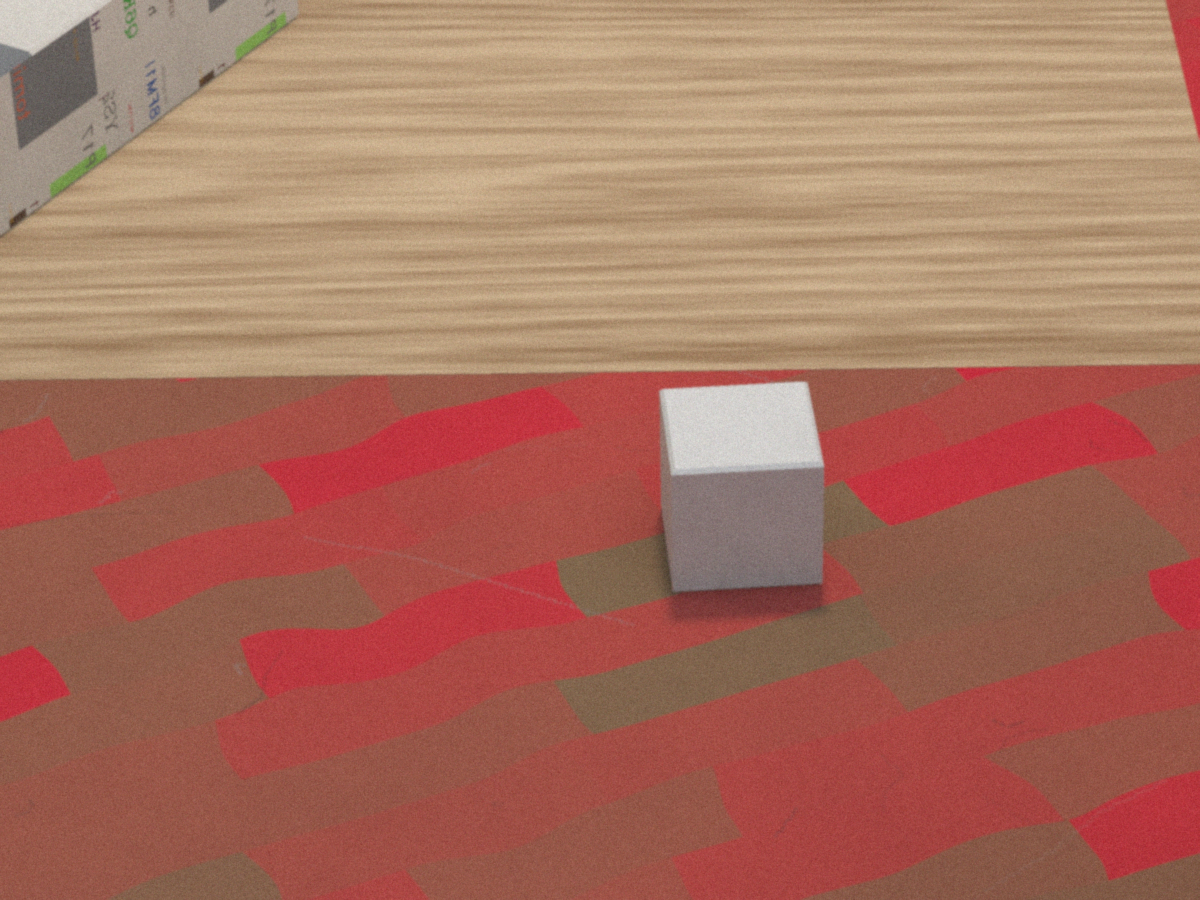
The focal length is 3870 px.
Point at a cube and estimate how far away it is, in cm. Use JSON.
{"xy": [741, 486], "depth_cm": 71.1}
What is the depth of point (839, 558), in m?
0.732
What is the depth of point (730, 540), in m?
0.717
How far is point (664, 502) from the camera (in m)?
0.735
